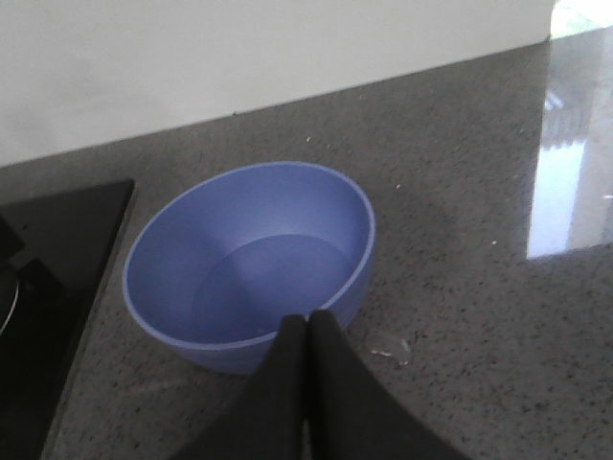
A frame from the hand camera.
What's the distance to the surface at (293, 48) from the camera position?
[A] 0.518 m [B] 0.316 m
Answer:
[A] 0.518 m
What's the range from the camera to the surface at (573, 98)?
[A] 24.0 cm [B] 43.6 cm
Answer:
[B] 43.6 cm
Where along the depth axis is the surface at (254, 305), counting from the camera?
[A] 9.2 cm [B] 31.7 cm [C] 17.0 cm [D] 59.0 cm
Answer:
[B] 31.7 cm
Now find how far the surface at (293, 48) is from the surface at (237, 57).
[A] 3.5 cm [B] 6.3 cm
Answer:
[B] 6.3 cm
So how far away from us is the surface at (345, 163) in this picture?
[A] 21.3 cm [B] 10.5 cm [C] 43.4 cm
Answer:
[C] 43.4 cm
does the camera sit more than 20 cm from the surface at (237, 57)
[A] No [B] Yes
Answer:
[B] Yes
